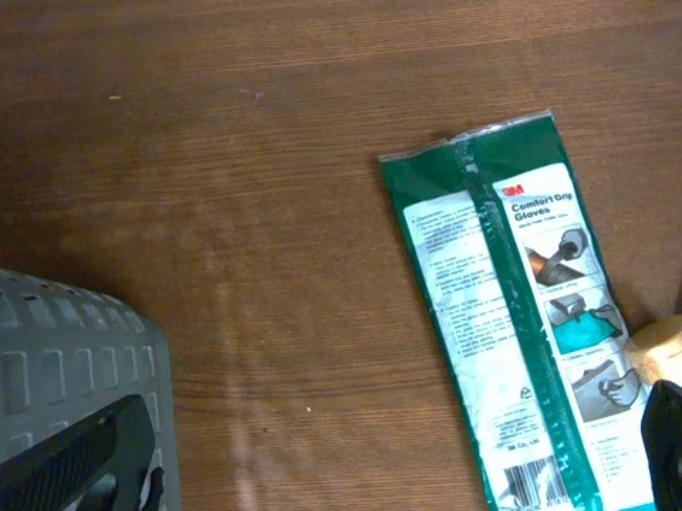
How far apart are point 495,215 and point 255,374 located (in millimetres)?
217

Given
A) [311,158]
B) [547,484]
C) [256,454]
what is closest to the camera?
[547,484]

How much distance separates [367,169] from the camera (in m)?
0.369

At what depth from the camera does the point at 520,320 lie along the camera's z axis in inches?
12.47

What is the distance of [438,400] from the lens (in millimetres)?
334

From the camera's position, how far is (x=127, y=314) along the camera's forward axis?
328 mm

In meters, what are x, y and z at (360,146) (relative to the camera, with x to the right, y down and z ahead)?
(0.016, -0.088, 0.373)

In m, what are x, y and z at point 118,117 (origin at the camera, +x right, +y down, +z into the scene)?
(-0.189, -0.119, 0.414)

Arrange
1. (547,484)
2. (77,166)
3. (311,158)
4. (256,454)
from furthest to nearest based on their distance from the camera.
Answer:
1. (77,166)
2. (311,158)
3. (256,454)
4. (547,484)

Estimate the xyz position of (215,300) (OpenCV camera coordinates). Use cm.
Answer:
(-9.8, 3.5, 37.4)

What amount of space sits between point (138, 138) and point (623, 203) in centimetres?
39.7

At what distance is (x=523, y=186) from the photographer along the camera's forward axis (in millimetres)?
332

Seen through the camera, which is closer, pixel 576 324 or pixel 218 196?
pixel 576 324

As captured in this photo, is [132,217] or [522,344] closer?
[522,344]

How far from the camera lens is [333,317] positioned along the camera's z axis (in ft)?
1.170

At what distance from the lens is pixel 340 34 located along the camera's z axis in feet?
1.281

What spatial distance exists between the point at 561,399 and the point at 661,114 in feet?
0.769

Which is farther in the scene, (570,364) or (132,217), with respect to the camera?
(132,217)

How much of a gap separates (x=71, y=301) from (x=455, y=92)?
0.304 metres

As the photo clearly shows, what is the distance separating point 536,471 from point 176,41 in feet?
1.468

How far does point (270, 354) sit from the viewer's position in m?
0.360

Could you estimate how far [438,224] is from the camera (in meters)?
0.336

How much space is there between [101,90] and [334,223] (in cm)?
24.1
